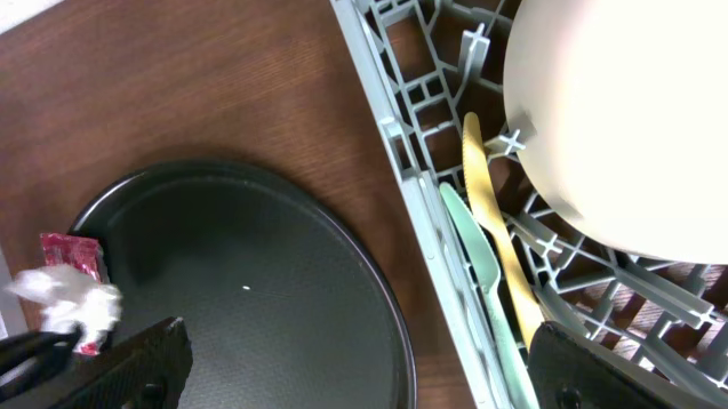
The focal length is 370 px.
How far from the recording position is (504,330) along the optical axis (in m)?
0.252

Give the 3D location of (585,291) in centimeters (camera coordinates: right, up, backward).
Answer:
(15.2, -6.0, -25.4)

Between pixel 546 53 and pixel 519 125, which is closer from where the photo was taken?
pixel 546 53

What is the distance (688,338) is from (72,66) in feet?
1.812

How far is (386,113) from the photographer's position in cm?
18.5

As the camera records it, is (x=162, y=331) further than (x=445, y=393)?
No

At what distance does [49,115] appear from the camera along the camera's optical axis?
361 mm

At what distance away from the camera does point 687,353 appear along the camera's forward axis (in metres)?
0.247

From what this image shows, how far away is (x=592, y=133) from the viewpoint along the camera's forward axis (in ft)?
0.547

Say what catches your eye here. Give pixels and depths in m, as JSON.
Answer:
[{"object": "yellow utensil", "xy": [495, 216], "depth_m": 0.249}, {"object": "cream bowl", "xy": [626, 113], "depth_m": 0.159}, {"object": "pale blue utensil", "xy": [481, 259], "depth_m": 0.250}]

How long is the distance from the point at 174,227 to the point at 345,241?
0.165m

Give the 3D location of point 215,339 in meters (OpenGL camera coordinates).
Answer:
(-0.137, -0.124, -0.338)

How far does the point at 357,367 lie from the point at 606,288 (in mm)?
196

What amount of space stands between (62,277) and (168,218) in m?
0.094

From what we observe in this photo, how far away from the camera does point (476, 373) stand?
188mm

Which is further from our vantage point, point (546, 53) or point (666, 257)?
point (666, 257)

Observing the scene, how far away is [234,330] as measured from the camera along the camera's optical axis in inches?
13.07

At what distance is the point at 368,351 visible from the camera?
30.5 cm
